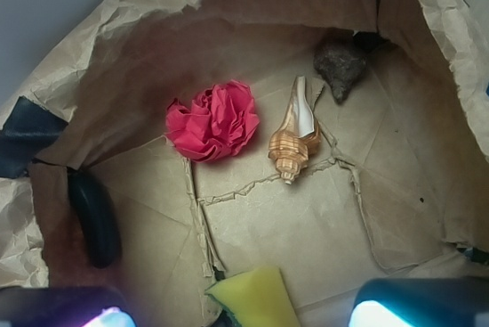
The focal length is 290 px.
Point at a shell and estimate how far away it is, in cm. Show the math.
Location: (295, 141)
Endpoints: (281, 124), (320, 140)
Apparent size = √((320 − 281)² + (140 − 124)²) = 42 px
Real size ≈ 2.7 cm
Depth = focal length × real size / apparent size = 290 × 2.7 / 42 = 18.6 cm
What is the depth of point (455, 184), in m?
0.182
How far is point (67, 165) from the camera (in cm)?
20.5
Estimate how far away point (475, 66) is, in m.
0.096
